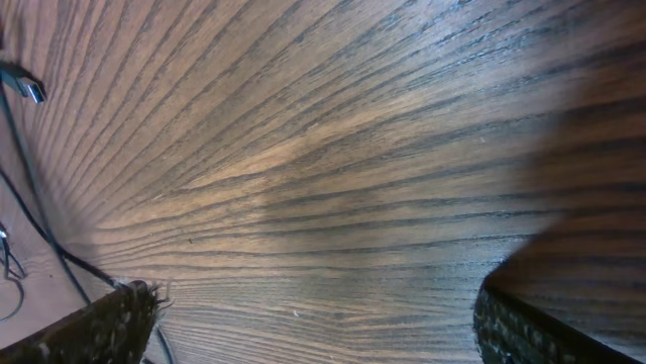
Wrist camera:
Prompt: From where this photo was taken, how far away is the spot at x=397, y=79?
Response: roughly 8.5 centimeters

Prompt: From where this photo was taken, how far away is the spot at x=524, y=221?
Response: roughly 8.2 centimeters

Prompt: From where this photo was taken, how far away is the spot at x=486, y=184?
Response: roughly 8.3 centimeters

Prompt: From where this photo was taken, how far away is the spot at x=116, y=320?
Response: roughly 7.4 centimeters

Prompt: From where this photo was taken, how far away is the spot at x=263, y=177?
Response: roughly 12.6 centimeters

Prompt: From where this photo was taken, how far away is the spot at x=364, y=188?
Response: roughly 10.3 centimeters

